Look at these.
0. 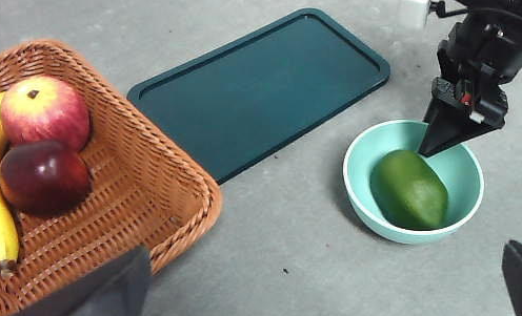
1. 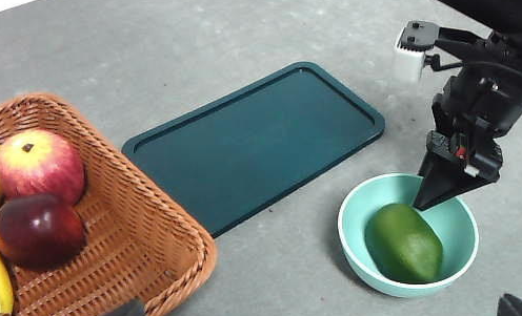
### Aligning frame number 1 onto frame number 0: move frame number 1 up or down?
up

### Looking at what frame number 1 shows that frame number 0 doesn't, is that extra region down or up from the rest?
up

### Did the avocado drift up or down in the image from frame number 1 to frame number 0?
up

